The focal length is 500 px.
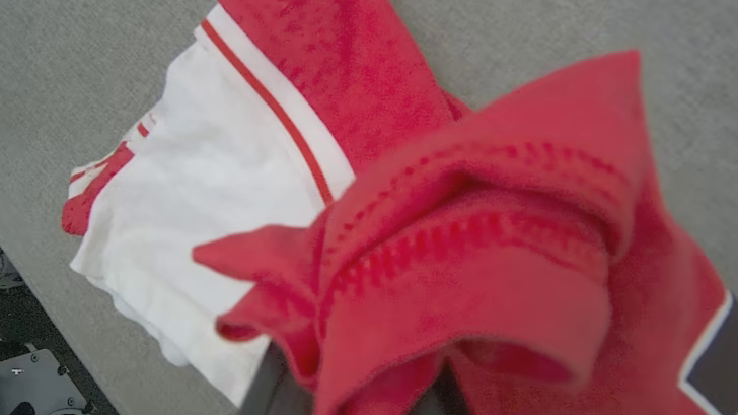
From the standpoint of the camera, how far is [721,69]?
0.18 meters

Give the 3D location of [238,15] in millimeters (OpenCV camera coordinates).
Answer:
(-50, -74, 191)

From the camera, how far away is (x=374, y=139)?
0.601ft

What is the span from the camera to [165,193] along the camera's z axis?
203 mm

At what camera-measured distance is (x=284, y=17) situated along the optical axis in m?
0.19

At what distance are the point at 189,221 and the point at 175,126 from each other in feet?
0.13

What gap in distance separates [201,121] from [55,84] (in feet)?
0.34

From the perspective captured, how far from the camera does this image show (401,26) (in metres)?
0.19

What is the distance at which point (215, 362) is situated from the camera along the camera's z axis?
189 mm

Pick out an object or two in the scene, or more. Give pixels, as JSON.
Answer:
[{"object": "shirt", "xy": [472, 252]}]

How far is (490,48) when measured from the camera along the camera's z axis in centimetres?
19.6

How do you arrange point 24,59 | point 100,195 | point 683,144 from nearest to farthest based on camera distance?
1. point 683,144
2. point 100,195
3. point 24,59

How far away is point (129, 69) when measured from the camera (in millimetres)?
231

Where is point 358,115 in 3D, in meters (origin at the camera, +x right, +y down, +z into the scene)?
(-0.004, -0.035, 0.186)

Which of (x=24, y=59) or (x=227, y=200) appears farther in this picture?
(x=24, y=59)

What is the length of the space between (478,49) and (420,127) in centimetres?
4.3

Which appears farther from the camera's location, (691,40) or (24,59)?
(24,59)

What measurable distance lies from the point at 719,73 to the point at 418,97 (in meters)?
0.11
